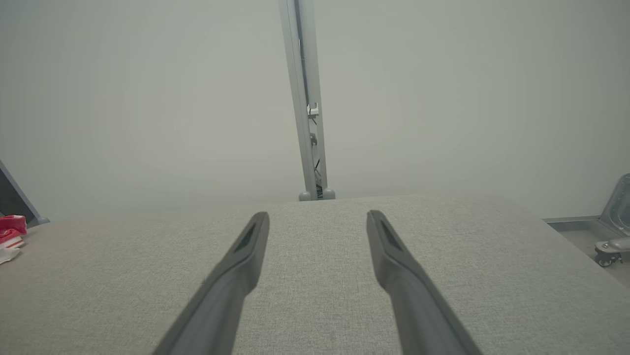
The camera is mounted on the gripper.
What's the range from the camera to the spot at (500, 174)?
Its depth is about 73.6 cm.
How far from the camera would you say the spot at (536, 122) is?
About 65.5 cm from the camera.
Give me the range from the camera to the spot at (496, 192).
About 76.0 cm.
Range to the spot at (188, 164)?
75.5 cm, roughly.
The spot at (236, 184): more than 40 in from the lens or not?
no
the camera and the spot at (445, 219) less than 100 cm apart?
yes
